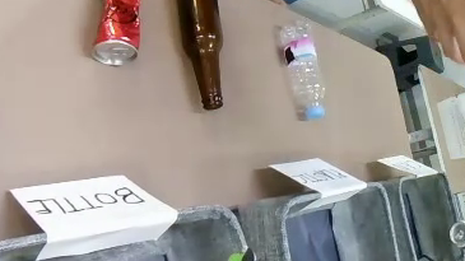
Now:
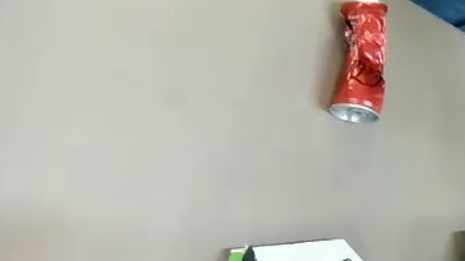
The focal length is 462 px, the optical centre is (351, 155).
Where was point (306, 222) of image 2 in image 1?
[83, 162]
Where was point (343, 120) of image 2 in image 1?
[108, 64]
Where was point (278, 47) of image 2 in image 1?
[39, 5]
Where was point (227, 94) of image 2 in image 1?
out of view
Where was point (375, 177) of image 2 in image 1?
[152, 118]
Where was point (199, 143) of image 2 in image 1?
out of view
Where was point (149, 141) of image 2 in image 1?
out of view
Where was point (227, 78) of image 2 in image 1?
out of view
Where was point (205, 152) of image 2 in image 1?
out of view
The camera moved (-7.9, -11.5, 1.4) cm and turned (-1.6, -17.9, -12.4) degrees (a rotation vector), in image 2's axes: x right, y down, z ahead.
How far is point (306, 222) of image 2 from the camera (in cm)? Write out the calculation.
Same point in image 1: (83, 162)
Lens distortion: too large to triangulate
Estimated depth ~ 45.8 cm
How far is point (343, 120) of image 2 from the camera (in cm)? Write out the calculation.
Same point in image 1: (108, 64)
Lens distortion: too large to triangulate
Estimated depth ~ 49.8 cm
